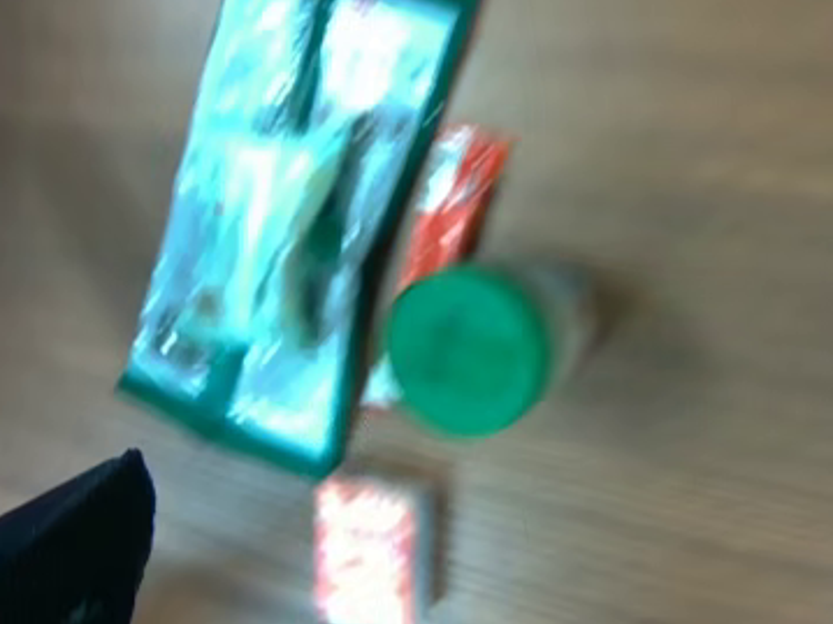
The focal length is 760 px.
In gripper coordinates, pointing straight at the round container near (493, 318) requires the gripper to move down.
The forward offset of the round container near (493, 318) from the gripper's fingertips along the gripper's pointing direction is 16.5 centimetres.
